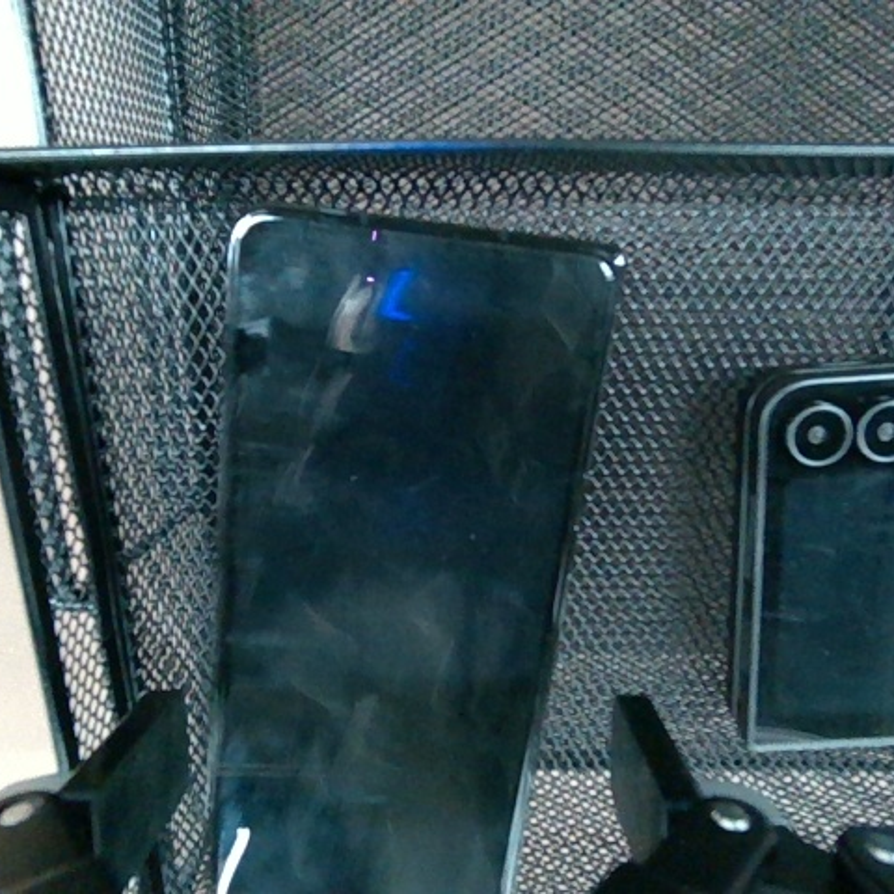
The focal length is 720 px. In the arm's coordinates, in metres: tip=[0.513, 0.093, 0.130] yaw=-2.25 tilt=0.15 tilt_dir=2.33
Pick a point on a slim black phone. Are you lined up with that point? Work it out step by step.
Slim black phone: pixel (889, 606)
Where the gripper would land: (406, 712)
Gap right in the picture ≈ 0.101 m
Gap up in the picture ≈ 0.029 m
Picture right, in the arm's axes = (cos(yaw), sin(yaw)) = (cos(-2.25), sin(-2.25)) = (-0.628, -0.778)
Picture up, in the arm's axes = (-sin(yaw), cos(yaw)) = (0.778, -0.628)
Move = gap right * picture right + gap up * picture up = 0.101 * (-0.628, -0.778) + 0.029 * (0.778, -0.628) = (-0.041, -0.097) m
Target = tip + move = (0.513, 0.093) + (-0.041, -0.097) = (0.472, -0.004) m
Distance to move = sqrt((-0.041)^2 + (-0.097)^2) = 0.105 m
Lined up (within 0.02 m)? 0.105 >= 0.02, so no
